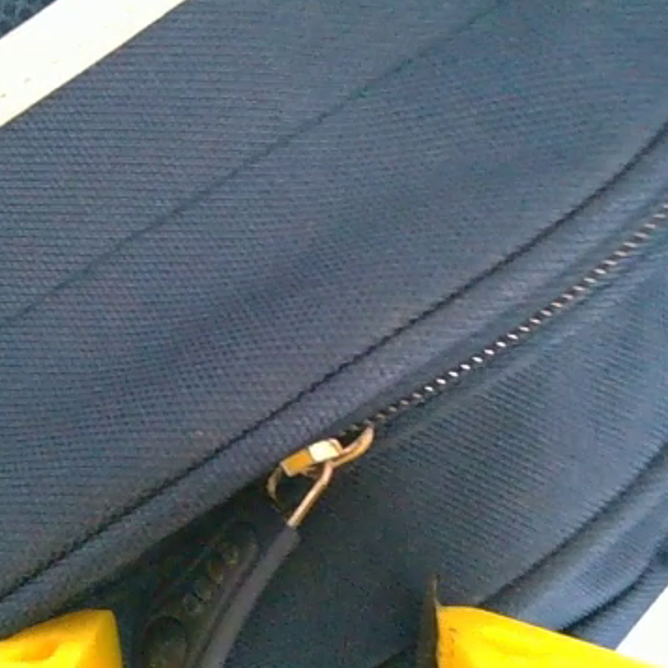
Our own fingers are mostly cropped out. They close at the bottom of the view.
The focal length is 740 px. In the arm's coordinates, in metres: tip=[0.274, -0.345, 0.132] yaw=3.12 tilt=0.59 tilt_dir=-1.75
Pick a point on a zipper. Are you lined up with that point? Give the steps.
Zipper: pixel (195, 616)
Going straight down, the gripper lands at: (268, 625)
Offset right in the image: about -0.010 m
Offset up in the image: about 0.004 m
Image right, in the arm's axes = (cos(yaw), sin(yaw)) = (cos(3.12), sin(3.12)) = (-1.000, 0.022)
Image up, in the arm's axes = (-sin(yaw), cos(yaw)) = (-0.022, -1.000)
Move = offset right * image right + offset up * image up = -0.010 * (-1.000, 0.022) + 0.004 * (-0.022, -1.000) = (0.010, -0.004) m
New position = tip + move = (0.274, -0.345) + (0.010, -0.004) = (0.284, -0.349) m
Distance to move = sqrt(0.010^2 + (-0.004)^2) = 0.011 m
Lined up (within 0.02 m)? 0.011 < 0.02, so yes
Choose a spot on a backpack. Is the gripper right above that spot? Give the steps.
Backpack: pixel (429, 186)
Going straight down, the gripper lands at: (268, 625)
Offset right in the image: about 0.019 m
Offset up in the image: about 0.056 m
Image right, in the arm's axes = (cos(yaw), sin(yaw)) = (cos(3.12), sin(3.12)) = (-1.000, 0.022)
Image up, in the arm's axes = (-sin(yaw), cos(yaw)) = (-0.022, -1.000)
Move = offset right * image right + offset up * image up = 0.019 * (-1.000, 0.022) + 0.056 * (-0.022, -1.000) = (-0.020, -0.056) m
New position = tip + move = (0.274, -0.345) + (-0.020, -0.056) = (0.254, -0.401) m
Distance to move = sqrt((-0.020)^2 + (-0.056)^2) = 0.059 m
Lined up (within 0.02 m)? 0.059 >= 0.02, so no
